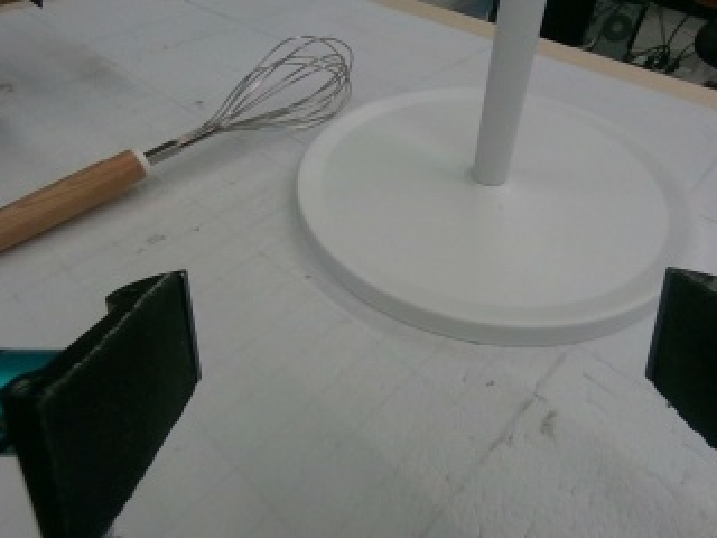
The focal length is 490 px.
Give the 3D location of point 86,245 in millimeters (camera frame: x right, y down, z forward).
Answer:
(-134, -12, 241)

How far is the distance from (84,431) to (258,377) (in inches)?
4.83

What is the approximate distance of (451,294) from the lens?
19.9 cm

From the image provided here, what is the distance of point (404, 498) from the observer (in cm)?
14.8

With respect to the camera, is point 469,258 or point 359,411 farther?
point 469,258

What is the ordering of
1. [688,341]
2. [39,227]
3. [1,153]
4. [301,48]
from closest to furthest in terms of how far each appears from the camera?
[688,341], [39,227], [1,153], [301,48]

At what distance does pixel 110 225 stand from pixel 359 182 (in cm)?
13.0

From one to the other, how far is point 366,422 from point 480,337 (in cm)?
5.9

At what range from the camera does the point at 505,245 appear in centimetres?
22.1

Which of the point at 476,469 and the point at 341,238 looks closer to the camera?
the point at 476,469

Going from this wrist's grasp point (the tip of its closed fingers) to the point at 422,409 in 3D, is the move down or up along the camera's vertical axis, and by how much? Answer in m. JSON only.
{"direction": "down", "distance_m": 0.041}

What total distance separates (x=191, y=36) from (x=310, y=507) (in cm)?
42.7

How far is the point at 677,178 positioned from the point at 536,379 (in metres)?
0.163

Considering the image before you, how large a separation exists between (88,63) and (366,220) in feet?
1.038

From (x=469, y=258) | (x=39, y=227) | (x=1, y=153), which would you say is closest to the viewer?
(x=469, y=258)

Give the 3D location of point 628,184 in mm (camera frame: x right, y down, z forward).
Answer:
(145, -45, 256)

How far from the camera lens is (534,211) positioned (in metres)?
0.239

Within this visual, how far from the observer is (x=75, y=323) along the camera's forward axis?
0.205 meters

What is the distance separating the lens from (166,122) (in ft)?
1.079

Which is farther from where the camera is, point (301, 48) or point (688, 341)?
point (301, 48)

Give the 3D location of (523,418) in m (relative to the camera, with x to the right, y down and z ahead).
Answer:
(0.057, 0.052, 0.167)

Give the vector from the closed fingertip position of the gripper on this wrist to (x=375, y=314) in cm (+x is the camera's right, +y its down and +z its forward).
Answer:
(-0.4, 1.1, 9.0)

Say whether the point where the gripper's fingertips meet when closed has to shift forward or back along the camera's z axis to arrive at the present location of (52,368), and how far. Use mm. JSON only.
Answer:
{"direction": "back", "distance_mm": 51}

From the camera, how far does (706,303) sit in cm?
7.8

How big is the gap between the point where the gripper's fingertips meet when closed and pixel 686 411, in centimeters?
5.7

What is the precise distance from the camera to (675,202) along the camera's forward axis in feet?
0.807

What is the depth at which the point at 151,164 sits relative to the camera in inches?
10.79
